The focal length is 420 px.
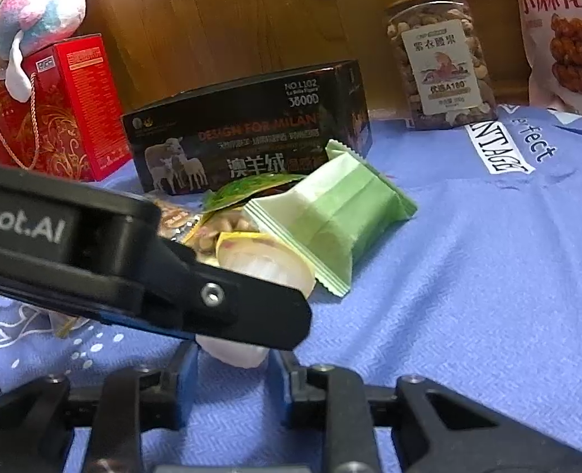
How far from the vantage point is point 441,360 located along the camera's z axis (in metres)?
0.129

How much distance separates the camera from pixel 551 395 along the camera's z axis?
10.3 centimetres

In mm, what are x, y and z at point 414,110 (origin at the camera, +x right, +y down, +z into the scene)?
(126, -125, 390)

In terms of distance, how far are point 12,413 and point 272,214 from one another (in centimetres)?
14.1

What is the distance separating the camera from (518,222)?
0.617 ft

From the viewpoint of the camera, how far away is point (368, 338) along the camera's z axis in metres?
0.146

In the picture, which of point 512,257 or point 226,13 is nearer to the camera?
point 512,257

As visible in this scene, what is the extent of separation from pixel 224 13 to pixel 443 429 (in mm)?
535

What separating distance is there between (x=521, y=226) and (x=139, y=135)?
29.9 centimetres

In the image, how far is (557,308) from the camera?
13.3 cm

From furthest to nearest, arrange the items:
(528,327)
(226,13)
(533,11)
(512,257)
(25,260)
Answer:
1. (226,13)
2. (533,11)
3. (512,257)
4. (528,327)
5. (25,260)

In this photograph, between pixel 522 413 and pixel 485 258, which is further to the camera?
pixel 485 258

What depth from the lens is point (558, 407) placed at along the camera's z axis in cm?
9.9

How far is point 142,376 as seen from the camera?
0.283 ft

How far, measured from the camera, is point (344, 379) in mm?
92

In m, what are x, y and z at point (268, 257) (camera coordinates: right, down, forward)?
(-0.008, 0.008, 0.153)

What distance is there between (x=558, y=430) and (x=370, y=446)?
0.237 ft

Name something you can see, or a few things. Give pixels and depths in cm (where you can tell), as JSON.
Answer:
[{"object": "red box", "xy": [53, 112], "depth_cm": 46.9}, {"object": "cup", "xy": [234, 349]}]
